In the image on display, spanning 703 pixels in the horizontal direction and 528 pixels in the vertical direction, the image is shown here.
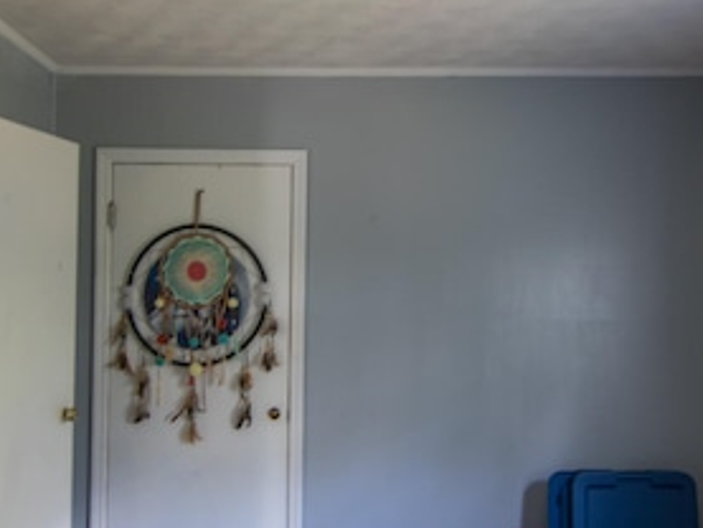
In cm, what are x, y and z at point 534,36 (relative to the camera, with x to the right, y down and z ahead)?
(65, -80, 252)

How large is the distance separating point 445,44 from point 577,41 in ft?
1.56

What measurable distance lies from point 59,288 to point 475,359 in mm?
1605

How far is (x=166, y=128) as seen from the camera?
2.94 m

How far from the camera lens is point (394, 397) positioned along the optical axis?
9.28 ft

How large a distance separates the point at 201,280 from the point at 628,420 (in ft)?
5.92

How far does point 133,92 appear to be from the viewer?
296 centimetres

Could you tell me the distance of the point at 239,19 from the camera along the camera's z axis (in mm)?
2415

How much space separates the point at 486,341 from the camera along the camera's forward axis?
9.26ft

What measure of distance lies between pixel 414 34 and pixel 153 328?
153cm

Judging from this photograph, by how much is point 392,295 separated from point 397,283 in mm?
56

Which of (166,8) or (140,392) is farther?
(140,392)

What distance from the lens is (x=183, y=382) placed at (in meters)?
2.86

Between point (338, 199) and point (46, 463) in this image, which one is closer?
point (46, 463)

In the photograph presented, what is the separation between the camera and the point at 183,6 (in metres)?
2.32

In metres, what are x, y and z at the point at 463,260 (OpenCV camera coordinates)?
(0.46, -0.01, 2.85)

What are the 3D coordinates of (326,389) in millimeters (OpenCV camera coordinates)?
(-102, 516, 2840)

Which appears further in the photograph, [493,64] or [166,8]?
[493,64]

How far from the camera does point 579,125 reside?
2.86 metres

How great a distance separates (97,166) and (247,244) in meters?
0.71

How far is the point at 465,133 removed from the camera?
2882 millimetres
